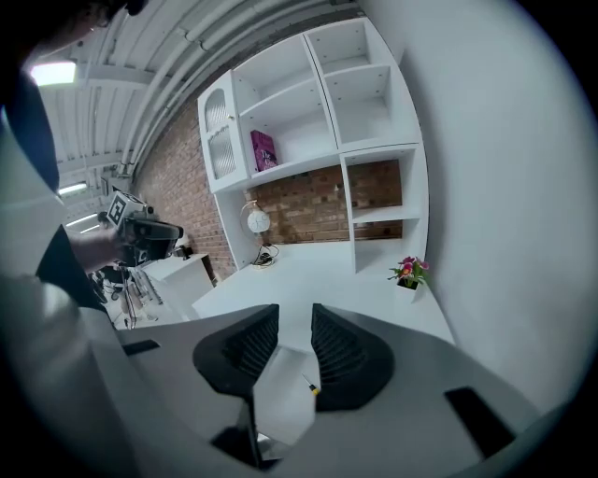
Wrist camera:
Question: Work out how far the spot at pixel 424,274 is from the camera's viewpoint. (Unit: cm) Leave out the unit.
Answer: 35.7

Question: Find the depth of the spot at pixel 315,203. (Unit: cm) Leave out the unit.
Answer: 86.9

Question: Can you tell me which is farther away, the spot at pixel 227,260 or the spot at pixel 334,240?
Answer: spot at pixel 227,260

Question: Taking depth into account, what's the distance between the spot at pixel 273,182 and the spot at pixel 227,260 (cm)? Leave out the unit.
Answer: 97.5

Question: Of the spot at pixel 293,291 and the spot at pixel 273,182, which sits deeper in the scene?
Answer: spot at pixel 273,182

Question: How much distance separates the camera from the spot at pixel 394,235 (cm)? Leave out the unit.
Answer: 75.6

